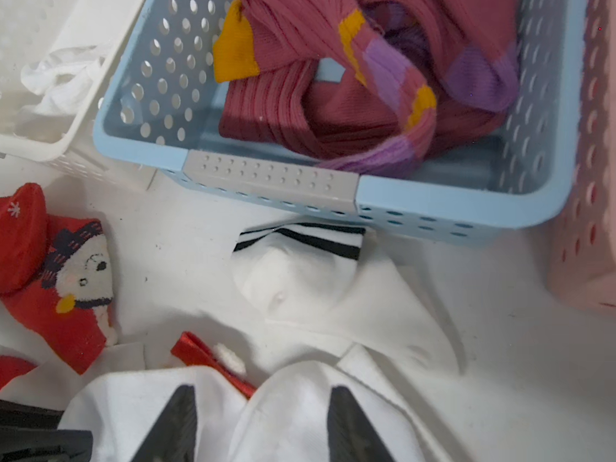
Please report the left/right offset of the pink basket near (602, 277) from the gripper. Answer in centimetres. Format: JSON Use signs: + is right.
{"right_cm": 12}
Distance from the jaw tips to the pink basket along the approach axis? Answer in centimetres. Format: JSON
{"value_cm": 4}
